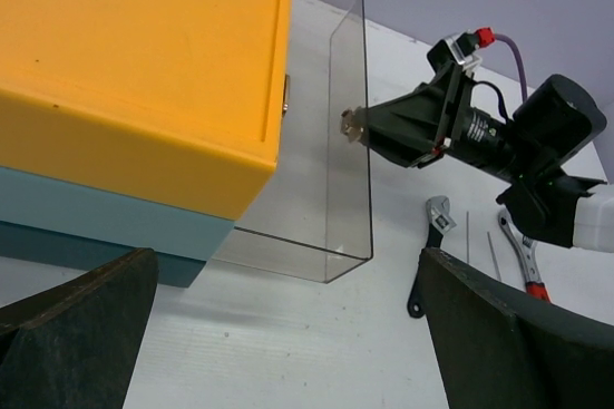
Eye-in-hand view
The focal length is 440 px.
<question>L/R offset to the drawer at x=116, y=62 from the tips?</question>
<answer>It comes to 8.8 centimetres left.</answer>
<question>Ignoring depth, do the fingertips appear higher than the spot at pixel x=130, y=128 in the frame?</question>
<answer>No.</answer>
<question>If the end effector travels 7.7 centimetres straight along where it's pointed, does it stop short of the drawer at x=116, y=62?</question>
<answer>yes</answer>
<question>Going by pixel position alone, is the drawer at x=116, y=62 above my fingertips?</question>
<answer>Yes.</answer>
